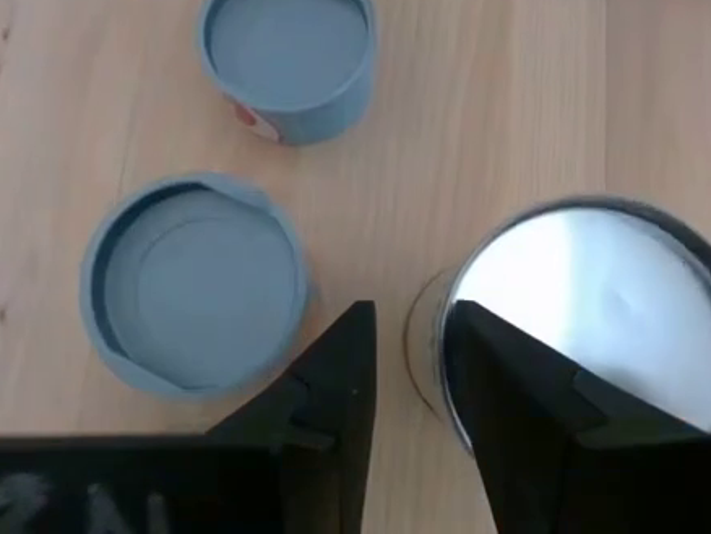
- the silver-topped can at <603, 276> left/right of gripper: right
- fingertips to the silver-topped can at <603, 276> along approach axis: 0.006 metres
